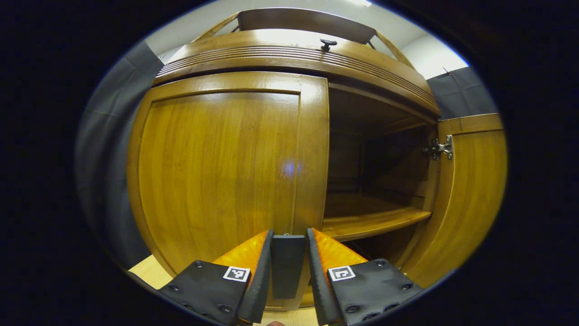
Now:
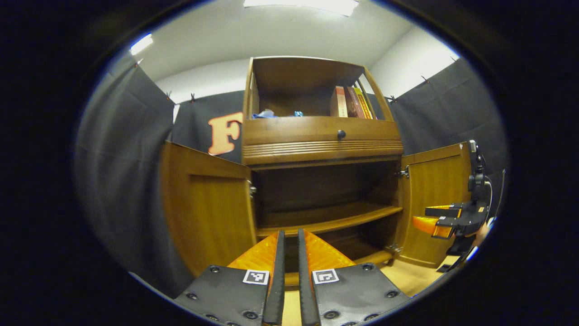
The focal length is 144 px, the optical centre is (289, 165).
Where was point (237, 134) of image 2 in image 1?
hidden
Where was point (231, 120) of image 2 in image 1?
hidden
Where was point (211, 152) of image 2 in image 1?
hidden
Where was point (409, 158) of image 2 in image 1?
[451, 124]
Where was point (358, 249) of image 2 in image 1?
hidden
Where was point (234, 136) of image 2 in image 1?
hidden
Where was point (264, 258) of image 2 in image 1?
on the gripper
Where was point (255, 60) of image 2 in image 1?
[242, 10]
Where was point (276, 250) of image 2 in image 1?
on the gripper
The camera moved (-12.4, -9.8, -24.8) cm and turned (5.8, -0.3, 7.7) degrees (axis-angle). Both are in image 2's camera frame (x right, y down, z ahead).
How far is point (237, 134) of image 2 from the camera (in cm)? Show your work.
Same point in image 1: hidden, so can't triangulate
Estimated depth ≈ 90.6 cm
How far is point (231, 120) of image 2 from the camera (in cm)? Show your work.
Same point in image 1: hidden, so can't triangulate
Estimated depth ≈ 92.6 cm
